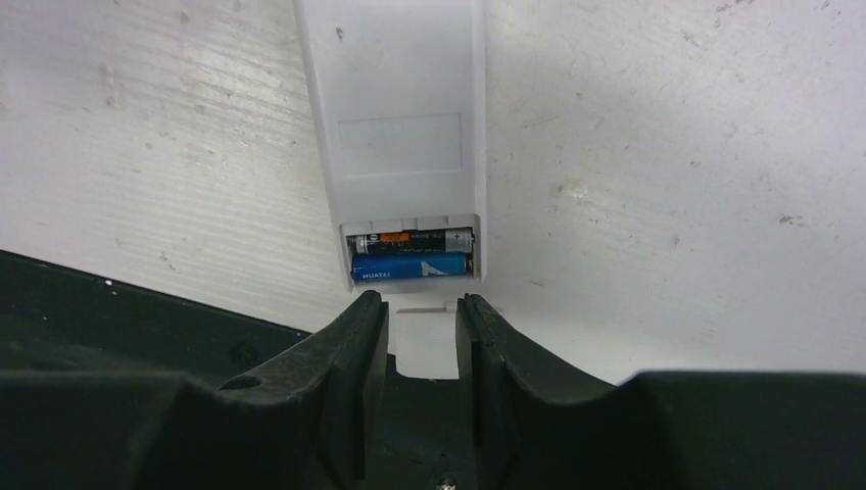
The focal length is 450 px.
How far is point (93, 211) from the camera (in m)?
0.165
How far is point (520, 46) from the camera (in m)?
0.144
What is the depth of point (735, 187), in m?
0.169
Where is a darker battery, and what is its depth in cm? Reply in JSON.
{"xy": [413, 240], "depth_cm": 15.9}
